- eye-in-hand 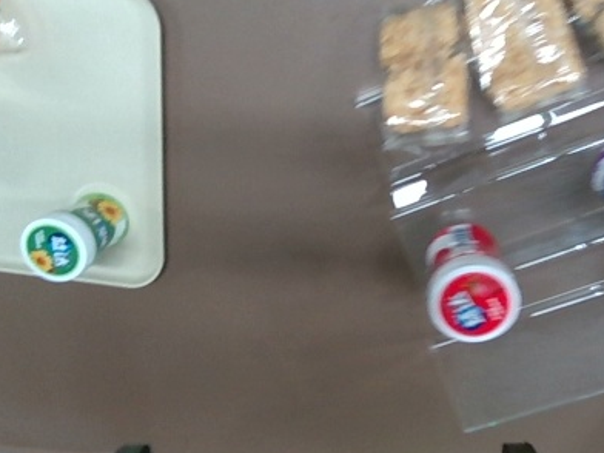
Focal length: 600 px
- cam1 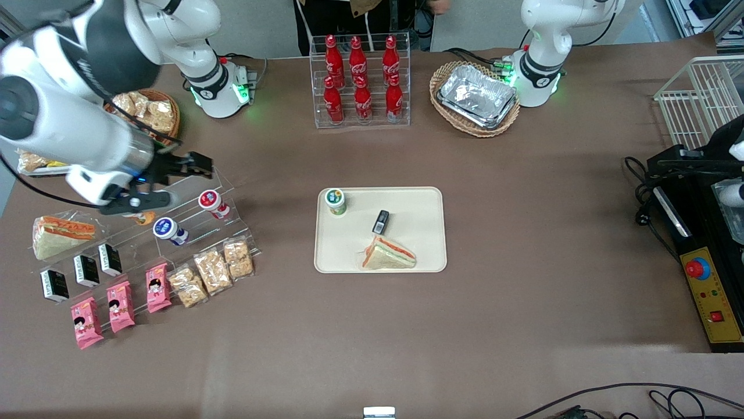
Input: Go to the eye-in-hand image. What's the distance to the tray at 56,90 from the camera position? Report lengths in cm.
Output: 54.2cm
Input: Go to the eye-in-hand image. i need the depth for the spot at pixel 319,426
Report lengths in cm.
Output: 61.2cm
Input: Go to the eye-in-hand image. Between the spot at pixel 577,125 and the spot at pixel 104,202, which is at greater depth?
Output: the spot at pixel 104,202
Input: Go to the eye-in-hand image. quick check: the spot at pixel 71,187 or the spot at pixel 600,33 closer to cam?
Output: the spot at pixel 600,33
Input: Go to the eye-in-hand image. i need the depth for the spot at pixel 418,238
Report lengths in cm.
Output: 52.7cm
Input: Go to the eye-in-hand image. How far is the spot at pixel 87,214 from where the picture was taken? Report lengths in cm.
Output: 51.8cm
